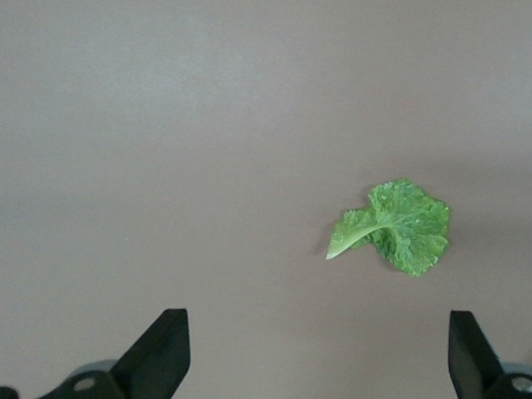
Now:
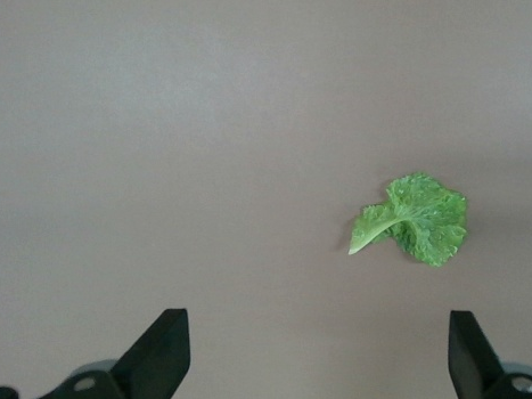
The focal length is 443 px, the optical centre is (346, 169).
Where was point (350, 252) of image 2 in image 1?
[328, 257]
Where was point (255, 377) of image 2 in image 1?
[225, 379]
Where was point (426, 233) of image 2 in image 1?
[407, 241]
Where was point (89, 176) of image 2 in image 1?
[64, 164]
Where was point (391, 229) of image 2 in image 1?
[371, 235]
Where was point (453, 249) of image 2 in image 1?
[434, 259]
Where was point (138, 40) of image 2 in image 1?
[121, 27]
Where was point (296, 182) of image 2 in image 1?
[277, 182]
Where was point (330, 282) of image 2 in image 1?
[307, 286]
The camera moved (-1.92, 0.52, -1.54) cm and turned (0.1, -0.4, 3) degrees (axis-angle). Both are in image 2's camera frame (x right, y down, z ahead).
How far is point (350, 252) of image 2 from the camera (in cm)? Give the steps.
In image 1: (328, 257)
Lens distortion: small
With the camera's turn undone = (328, 257) rotated by (-0.1, 0.4, -3) degrees = (336, 259)
Shift in x = 336 - 350 = -14 px
Pixels from centre = 336 - 346 = -10 px
Depth = (focal length * move right - pixels from centre * move ahead) / shift = (443 * (-1.92) - (-10) * (-1.54)) / (-14) = (-850.56 - 15.4) / (-14) = -865.96 / (-14) = 61.9 cm
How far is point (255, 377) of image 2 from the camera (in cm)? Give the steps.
In image 1: (225, 379)
Lens distortion: small
With the camera's turn undone = (225, 379) rotated by (-0.1, 0.4, -3) degrees = (239, 386)
Shift in x = 239 - 255 = -16 px
Pixels from centre = 239 - 346 = -107 px
Depth = (focal length * move right - pixels from centre * move ahead) / shift = (443 * (-1.92) - (-107) * (-1.54)) / (-16) = (-850.56 - 164.78) / (-16) = -1015.34 / (-16) = 63.5 cm
